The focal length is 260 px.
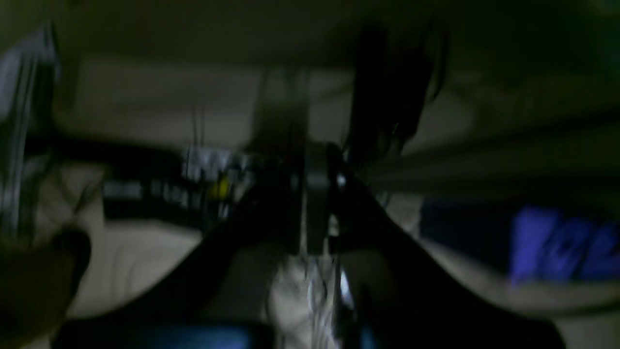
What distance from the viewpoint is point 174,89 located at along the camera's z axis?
0.708 feet
